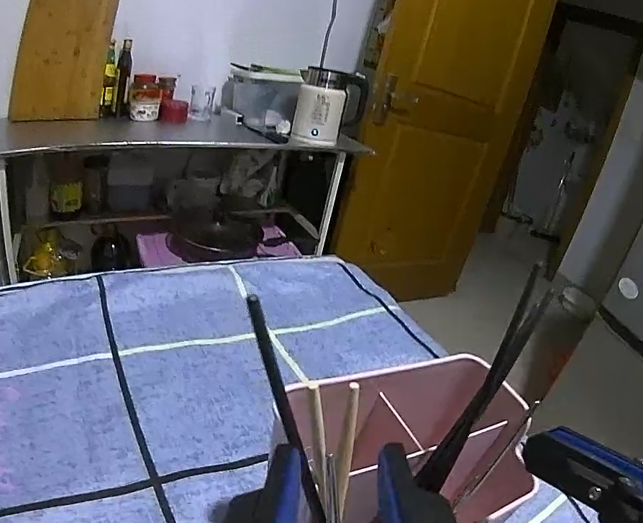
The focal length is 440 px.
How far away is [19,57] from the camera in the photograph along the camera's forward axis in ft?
3.509

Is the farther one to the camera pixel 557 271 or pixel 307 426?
pixel 557 271

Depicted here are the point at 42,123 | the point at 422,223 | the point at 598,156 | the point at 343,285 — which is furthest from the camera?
the point at 598,156

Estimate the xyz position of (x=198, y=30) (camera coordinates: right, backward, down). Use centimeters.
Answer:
(-42.5, -136.1, -82.5)

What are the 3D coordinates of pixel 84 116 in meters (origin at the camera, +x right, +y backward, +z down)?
(-0.754, -1.234, -0.500)

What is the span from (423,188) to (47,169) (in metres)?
1.385

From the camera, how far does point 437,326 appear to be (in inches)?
75.38

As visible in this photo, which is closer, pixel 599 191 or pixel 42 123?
pixel 42 123

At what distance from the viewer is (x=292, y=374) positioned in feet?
1.393

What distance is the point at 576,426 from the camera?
3.406 ft

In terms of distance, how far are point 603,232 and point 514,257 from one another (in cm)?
73.4

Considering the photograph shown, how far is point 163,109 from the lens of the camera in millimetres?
1334

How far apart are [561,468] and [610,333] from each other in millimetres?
1064

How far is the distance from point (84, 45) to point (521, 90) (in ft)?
5.602

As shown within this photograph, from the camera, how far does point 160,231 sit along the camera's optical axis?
4.785 feet

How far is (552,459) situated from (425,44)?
5.050ft

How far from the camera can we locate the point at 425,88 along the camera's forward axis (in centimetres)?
149.4

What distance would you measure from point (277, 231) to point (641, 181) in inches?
88.18

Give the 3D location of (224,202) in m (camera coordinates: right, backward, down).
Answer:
(-0.342, -1.535, -0.214)

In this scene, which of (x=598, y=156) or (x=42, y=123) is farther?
(x=598, y=156)

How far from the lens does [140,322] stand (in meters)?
0.441

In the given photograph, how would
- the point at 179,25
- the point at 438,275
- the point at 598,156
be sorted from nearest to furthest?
the point at 179,25 → the point at 438,275 → the point at 598,156

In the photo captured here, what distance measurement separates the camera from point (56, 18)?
1068 millimetres
